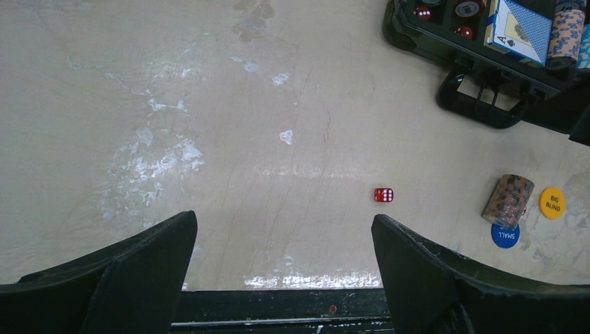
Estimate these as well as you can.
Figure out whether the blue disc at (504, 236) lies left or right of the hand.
right
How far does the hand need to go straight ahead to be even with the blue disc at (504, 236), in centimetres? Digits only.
13.5
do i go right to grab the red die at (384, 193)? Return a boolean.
true
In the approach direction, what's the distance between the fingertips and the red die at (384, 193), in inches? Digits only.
5.7
